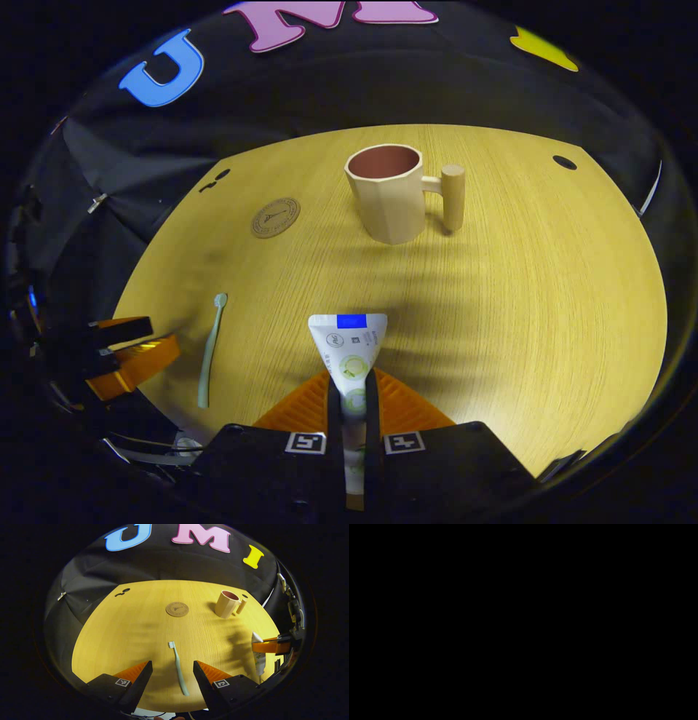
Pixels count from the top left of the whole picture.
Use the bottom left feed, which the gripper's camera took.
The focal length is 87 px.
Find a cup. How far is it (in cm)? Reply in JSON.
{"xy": [227, 603], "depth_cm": 27.8}
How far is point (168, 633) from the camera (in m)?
0.294
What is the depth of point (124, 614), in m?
0.348
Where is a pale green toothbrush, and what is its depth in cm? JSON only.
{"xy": [178, 666], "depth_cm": 21.0}
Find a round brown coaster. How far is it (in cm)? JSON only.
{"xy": [177, 609], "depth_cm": 36.9}
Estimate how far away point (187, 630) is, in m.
0.301
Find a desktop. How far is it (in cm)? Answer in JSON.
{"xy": [123, 633], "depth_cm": 28.6}
